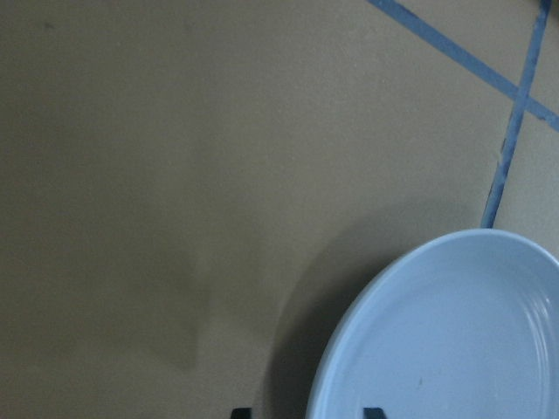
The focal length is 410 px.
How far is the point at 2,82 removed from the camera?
0.15m

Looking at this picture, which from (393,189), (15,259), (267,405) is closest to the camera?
(15,259)

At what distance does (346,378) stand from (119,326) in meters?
0.11

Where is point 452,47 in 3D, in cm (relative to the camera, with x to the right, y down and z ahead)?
(9.9, -9.4, 23.2)

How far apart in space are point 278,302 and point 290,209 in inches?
1.75

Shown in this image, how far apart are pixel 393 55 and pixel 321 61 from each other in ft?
0.14

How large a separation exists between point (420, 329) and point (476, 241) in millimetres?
56

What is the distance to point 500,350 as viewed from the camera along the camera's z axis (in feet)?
0.80

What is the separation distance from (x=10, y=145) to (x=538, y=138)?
289mm

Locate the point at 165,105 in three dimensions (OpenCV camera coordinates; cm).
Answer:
(-4.9, -4.6, 17.4)

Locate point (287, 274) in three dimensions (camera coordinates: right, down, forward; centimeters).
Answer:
(0.4, 3.0, 19.5)

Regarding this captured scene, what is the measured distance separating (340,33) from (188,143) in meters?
0.10

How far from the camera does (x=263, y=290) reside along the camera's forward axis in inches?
7.50

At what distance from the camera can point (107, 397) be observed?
0.17 meters

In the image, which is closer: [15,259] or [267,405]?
[15,259]

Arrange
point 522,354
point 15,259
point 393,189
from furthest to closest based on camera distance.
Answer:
point 522,354
point 393,189
point 15,259

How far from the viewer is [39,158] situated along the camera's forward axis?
0.16 meters

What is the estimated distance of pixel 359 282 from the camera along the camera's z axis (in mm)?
209

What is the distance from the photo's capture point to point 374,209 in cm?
21.4

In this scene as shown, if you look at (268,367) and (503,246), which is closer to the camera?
(268,367)

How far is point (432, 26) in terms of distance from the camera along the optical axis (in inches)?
8.91

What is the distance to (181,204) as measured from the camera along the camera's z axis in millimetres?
176

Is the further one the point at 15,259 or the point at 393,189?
the point at 393,189
